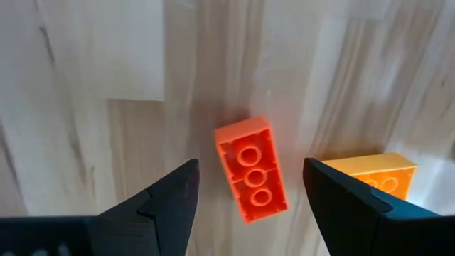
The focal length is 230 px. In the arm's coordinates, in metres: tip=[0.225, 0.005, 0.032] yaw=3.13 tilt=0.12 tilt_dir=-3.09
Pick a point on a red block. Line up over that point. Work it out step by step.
Red block: pixel (245, 146)
Going straight down, the gripper lands at: (243, 145)
Error right in the image ≈ 0.001 m
Error up in the image ≈ 0.000 m
Image right, in the arm's axes = (cos(yaw), sin(yaw)) = (cos(3.13), sin(3.13)) = (-1.000, 0.012)
Image up, in the arm's axes = (-sin(yaw), cos(yaw)) = (-0.012, -1.000)
Move = error right × image right + error up × image up = 0.001 × (-1.000, 0.012) + 0.000 × (-0.012, -1.000) = (-0.001, 0.000) m
New position = tip + move = (0.225, 0.005) + (-0.001, 0.000) = (0.224, 0.005) m
Length of the move = √((-0.001)² + 0.000²) = 0.001 m
Lined up before moving (within 0.02 m)? 0.001 < 0.02, so yes
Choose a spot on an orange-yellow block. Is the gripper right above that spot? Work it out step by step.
Orange-yellow block: pixel (384, 170)
Going straight down, the gripper lands at: (243, 145)
Error right in the image ≈ 0.100 m
Error up in the image ≈ -0.026 m
Image right, in the arm's axes = (cos(yaw), sin(yaw)) = (cos(3.13), sin(3.13)) = (-1.000, 0.012)
Image up, in the arm's axes = (-sin(yaw), cos(yaw)) = (-0.012, -1.000)
Move = error right × image right + error up × image up = 0.100 × (-1.000, 0.012) + (-0.026) × (-0.012, -1.000) = (-0.100, 0.027) m
New position = tip + move = (0.225, 0.005) + (-0.100, 0.027) = (0.125, 0.032) m
Length of the move = √((-0.100)² + 0.027²) = 0.104 m
Lined up (within 0.02 m)? 0.104 ≥ 0.02, so no
